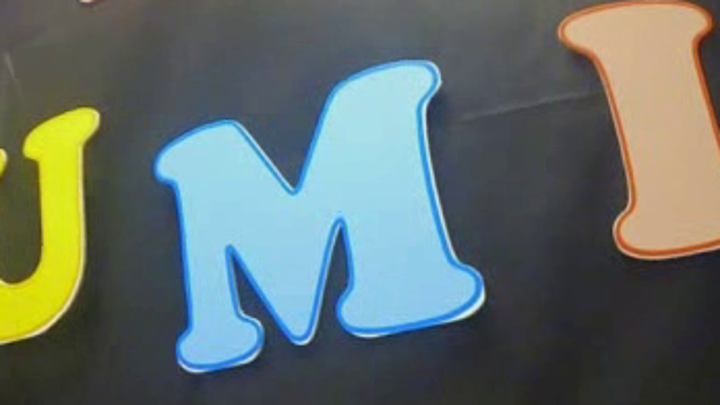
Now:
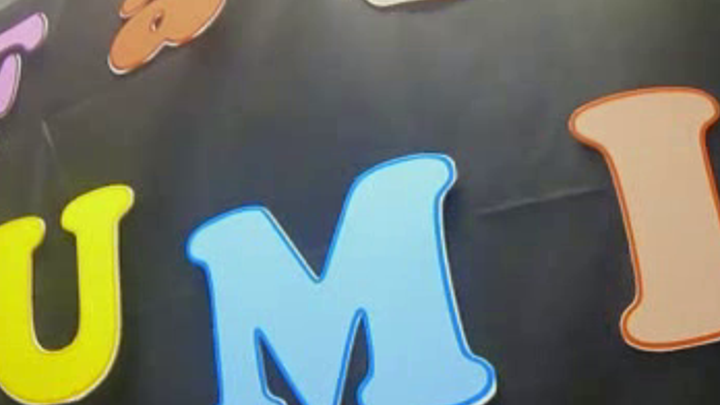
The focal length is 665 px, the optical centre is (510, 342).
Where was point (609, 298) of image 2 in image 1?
[600, 204]
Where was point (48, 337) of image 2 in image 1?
[9, 270]
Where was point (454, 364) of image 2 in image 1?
[439, 273]
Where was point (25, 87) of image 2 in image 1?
out of view
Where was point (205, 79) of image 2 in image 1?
[177, 1]
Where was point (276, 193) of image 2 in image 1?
[249, 107]
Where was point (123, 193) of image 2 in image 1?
[88, 116]
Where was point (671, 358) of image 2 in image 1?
[665, 267]
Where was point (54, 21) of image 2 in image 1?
out of view
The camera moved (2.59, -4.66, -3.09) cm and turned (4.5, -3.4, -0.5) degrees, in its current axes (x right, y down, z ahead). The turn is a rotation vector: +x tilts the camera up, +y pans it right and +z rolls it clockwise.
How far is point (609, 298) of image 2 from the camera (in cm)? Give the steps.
Same point in image 1: (600, 204)
Lens distortion: too large to triangulate
Depth by eye ≈ 64.7 cm
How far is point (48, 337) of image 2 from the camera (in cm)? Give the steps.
Same point in image 1: (9, 270)
Lens distortion: too large to triangulate
Depth by eye ≈ 72.9 cm
